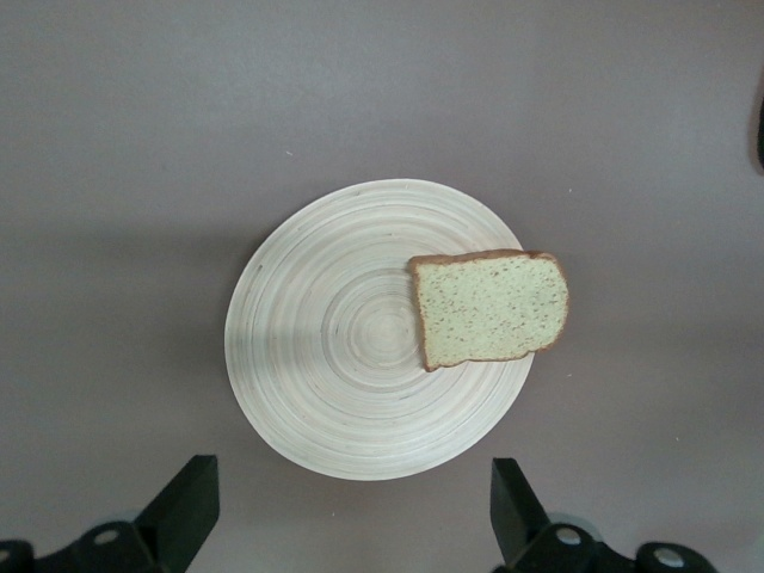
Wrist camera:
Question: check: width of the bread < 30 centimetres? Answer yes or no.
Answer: yes

